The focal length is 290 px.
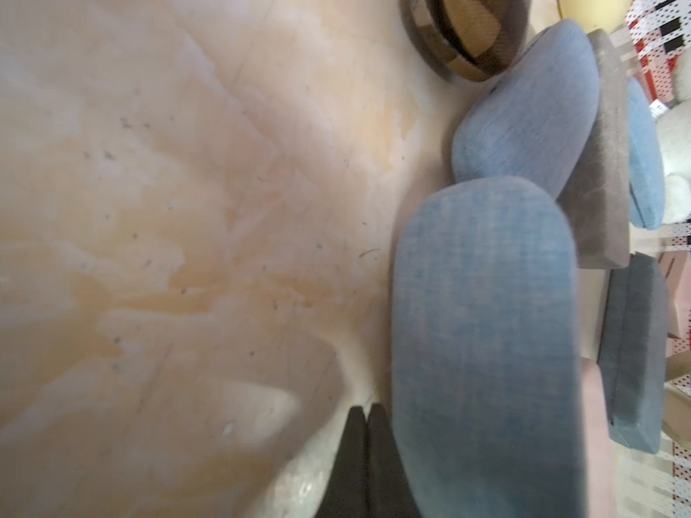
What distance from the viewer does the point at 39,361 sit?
0.219 ft

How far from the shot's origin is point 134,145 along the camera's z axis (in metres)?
0.077

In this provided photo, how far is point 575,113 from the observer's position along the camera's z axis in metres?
0.145

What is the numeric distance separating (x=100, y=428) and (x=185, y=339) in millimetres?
23

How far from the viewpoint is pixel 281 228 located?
0.317 feet

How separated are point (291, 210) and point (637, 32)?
2.199ft

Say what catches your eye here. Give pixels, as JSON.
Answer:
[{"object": "blue glasses case", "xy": [485, 336]}]

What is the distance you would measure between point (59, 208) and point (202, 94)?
0.043 m

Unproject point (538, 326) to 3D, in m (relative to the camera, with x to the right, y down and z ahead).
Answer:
(0.054, 0.018, 0.077)

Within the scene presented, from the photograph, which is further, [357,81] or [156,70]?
[357,81]

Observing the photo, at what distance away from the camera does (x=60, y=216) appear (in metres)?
0.069

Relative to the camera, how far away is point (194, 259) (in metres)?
0.083

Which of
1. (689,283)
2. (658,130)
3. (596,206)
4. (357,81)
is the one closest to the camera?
(357,81)

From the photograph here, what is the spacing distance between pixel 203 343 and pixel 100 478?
33mm

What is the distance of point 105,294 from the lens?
0.073 metres

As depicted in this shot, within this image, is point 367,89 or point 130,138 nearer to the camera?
point 130,138

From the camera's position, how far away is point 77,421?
69mm

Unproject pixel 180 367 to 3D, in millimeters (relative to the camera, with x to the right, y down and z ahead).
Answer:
(-43, 27, 80)
